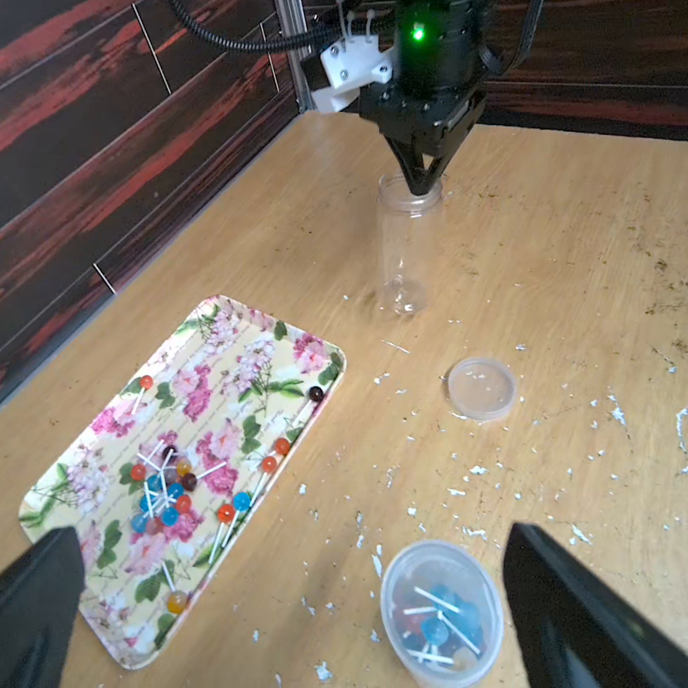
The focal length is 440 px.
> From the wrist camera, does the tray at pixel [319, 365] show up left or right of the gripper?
right
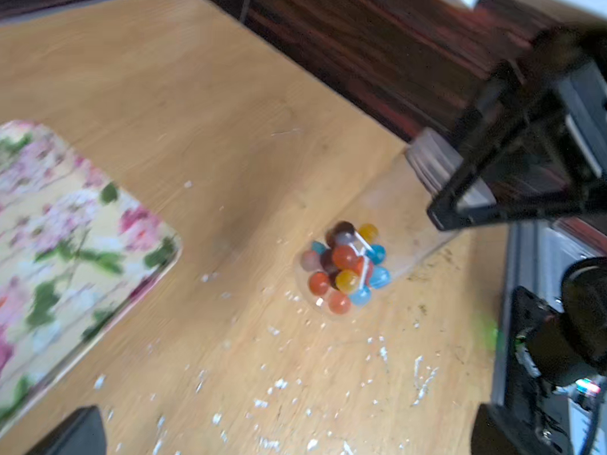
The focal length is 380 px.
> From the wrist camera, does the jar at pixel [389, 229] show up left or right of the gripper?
right
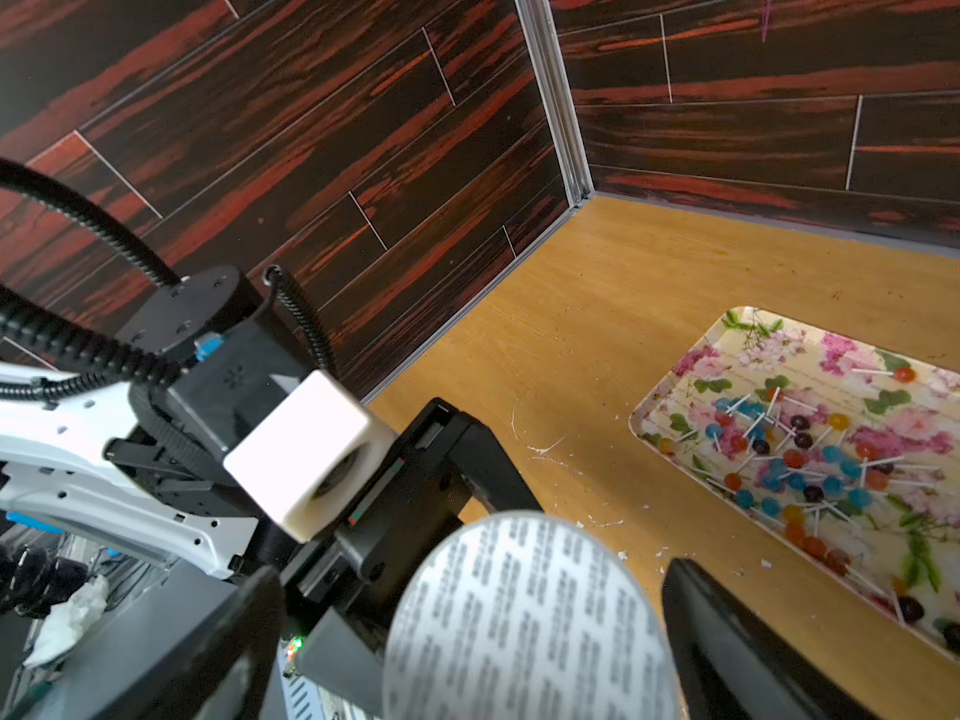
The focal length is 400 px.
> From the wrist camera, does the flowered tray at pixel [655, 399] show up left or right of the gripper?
right
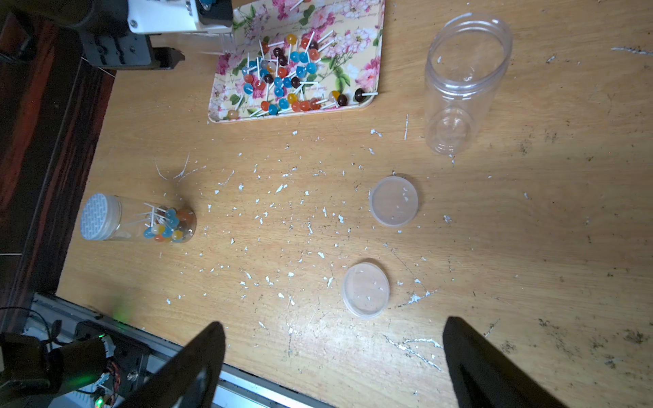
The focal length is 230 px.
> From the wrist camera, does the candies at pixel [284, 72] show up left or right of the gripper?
left
